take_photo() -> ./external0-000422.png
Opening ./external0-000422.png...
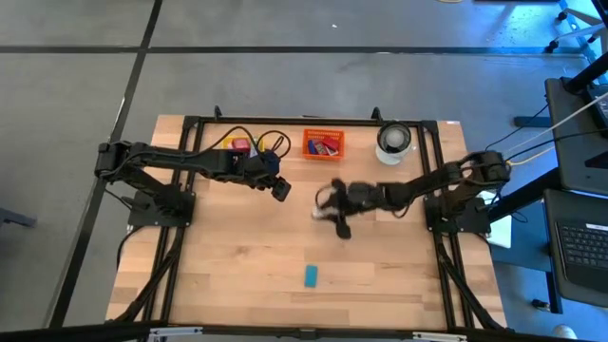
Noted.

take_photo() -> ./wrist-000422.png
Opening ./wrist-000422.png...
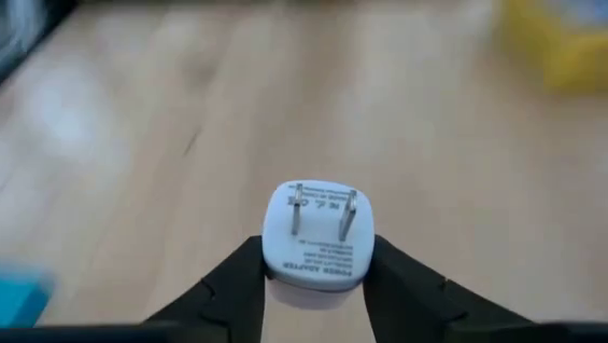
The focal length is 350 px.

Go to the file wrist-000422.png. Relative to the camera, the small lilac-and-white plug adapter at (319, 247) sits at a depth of 9.0cm.
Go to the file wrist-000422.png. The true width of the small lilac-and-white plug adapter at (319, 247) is 2.9cm.
